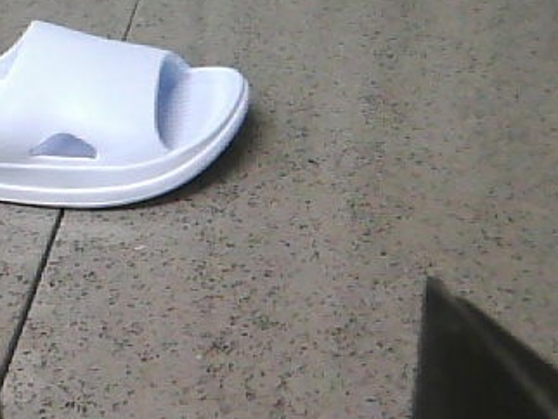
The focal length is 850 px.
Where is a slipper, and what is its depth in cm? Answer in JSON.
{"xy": [78, 120], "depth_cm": 41.6}
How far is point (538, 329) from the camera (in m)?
0.351
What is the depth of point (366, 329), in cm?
35.4
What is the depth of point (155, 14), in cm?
59.4
